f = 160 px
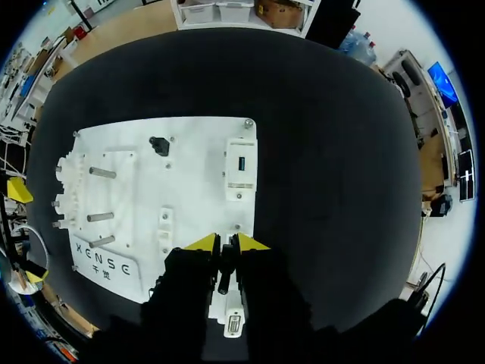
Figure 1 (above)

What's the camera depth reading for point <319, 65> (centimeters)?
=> approx. 19.1 centimetres
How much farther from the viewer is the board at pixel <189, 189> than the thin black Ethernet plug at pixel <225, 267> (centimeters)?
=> approx. 7.4 centimetres
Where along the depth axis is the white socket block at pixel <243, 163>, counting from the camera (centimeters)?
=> approx. 14.1 centimetres
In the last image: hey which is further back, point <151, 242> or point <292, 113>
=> point <292, 113>
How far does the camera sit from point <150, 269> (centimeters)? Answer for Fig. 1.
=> approx. 14.7 centimetres
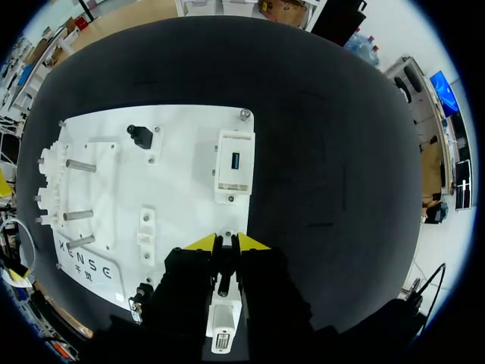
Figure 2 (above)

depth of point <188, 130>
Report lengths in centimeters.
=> approx. 13.7 centimetres
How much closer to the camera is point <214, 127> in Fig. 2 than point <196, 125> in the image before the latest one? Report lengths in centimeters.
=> 2.9 centimetres
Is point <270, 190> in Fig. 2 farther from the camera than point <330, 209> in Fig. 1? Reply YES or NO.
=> NO
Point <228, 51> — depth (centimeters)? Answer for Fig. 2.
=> approx. 15.7 centimetres
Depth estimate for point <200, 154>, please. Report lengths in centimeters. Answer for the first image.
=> approx. 16.3 centimetres
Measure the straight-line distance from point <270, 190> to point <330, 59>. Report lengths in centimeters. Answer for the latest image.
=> approx. 23.5 centimetres
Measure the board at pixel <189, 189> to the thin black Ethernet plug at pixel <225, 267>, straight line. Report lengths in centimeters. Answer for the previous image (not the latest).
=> approx. 9.3 centimetres
